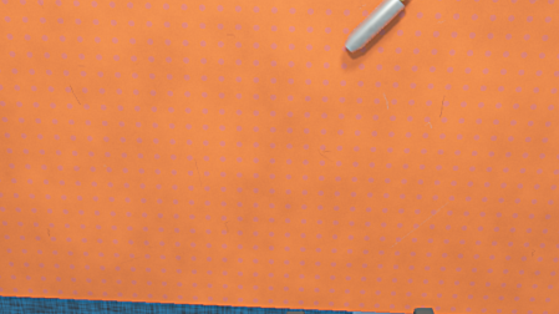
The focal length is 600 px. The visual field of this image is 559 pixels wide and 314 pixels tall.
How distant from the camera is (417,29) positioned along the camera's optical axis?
369 millimetres

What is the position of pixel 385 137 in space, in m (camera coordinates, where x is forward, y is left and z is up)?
(0.397, -0.070, 0.013)

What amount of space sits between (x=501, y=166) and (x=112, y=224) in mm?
272

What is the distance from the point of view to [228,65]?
386 mm

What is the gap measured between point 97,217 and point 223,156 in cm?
10.3

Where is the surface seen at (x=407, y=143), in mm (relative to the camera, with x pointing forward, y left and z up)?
(398, -85, 9)

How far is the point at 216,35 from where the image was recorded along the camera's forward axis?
1.243 ft

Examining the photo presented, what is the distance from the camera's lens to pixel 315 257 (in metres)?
0.435

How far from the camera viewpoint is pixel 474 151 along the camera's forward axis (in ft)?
1.300

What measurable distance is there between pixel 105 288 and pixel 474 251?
270mm

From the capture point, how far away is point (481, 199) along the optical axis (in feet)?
1.343

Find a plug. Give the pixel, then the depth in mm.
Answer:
(377, 19), 357 mm

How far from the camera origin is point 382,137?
1.303ft

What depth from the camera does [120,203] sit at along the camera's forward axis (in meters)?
0.429

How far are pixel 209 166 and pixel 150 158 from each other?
4.1 cm
